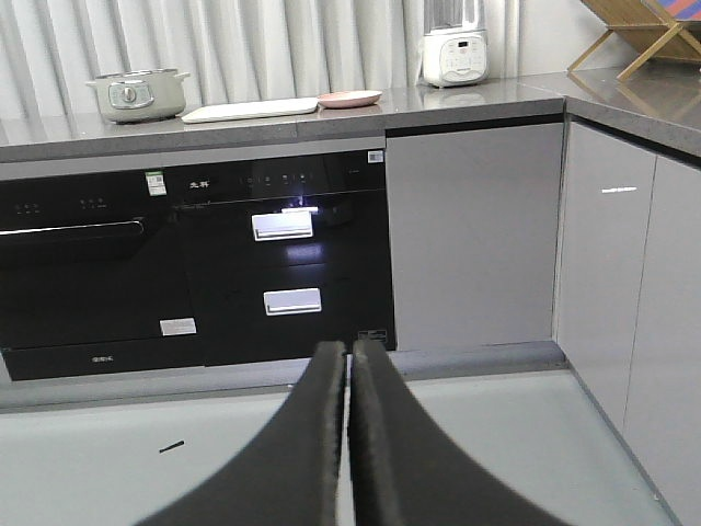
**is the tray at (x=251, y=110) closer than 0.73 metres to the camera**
no

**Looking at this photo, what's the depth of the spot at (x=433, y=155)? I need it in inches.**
56.3 inches

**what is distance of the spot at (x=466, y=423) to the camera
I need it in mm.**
1486 millimetres

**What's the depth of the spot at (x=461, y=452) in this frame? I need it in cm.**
7.5 centimetres

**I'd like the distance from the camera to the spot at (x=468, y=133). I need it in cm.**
140.6 centimetres

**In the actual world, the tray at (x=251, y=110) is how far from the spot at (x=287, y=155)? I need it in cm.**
26.4 centimetres

